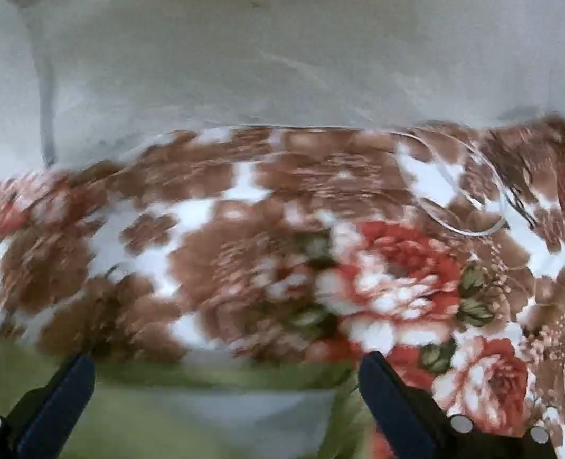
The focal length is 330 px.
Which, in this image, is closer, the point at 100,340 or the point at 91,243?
the point at 100,340

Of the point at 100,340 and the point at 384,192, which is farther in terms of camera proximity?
the point at 384,192

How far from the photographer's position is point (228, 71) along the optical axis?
439mm

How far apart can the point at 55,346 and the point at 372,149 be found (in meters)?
0.491

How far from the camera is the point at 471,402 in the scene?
0.848 feet

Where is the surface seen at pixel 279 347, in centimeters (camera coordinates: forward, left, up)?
(32.5, 0.1, -12.2)

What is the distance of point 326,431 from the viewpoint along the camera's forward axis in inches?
9.64

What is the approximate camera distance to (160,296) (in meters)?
0.372

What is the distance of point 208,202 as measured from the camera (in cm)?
44.0

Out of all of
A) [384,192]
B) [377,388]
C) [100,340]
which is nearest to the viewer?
[377,388]

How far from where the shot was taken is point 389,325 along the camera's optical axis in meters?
0.333

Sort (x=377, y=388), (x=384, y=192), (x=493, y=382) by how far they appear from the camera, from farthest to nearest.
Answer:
(x=384, y=192) > (x=493, y=382) > (x=377, y=388)

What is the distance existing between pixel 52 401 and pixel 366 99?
0.509 meters

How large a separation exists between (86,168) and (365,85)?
19.12 inches

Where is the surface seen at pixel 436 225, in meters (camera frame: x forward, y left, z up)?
(0.395, -0.203, 0.010)

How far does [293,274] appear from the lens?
377 mm

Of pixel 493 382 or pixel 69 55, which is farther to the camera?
pixel 69 55

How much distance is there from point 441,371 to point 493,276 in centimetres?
14.8

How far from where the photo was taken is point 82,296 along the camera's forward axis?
0.374m

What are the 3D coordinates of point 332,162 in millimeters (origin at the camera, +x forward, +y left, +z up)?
(430, -68, 89)

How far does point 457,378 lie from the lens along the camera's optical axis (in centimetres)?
28.1

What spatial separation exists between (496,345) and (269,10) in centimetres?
50.2

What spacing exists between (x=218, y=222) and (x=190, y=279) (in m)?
0.086
